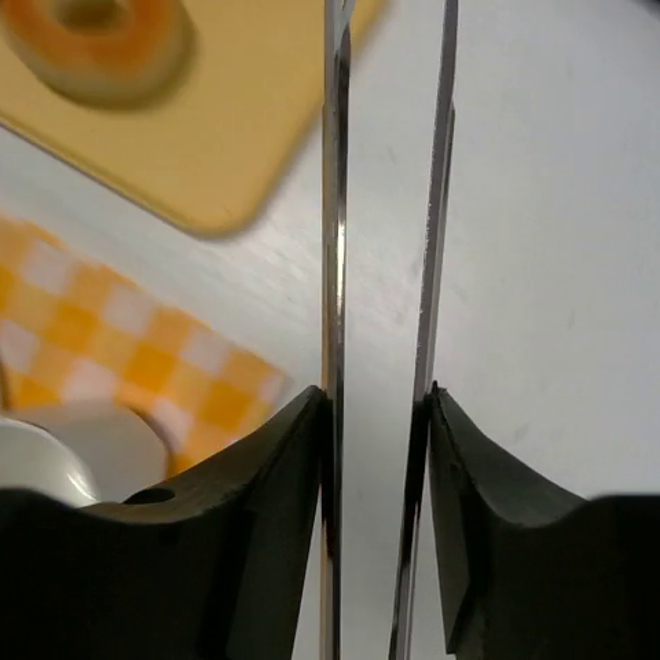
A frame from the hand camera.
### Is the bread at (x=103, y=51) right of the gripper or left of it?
left

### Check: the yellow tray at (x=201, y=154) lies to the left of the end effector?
yes

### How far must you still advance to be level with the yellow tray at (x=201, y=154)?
21.3 cm

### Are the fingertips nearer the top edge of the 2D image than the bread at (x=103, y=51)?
no

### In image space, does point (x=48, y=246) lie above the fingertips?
yes

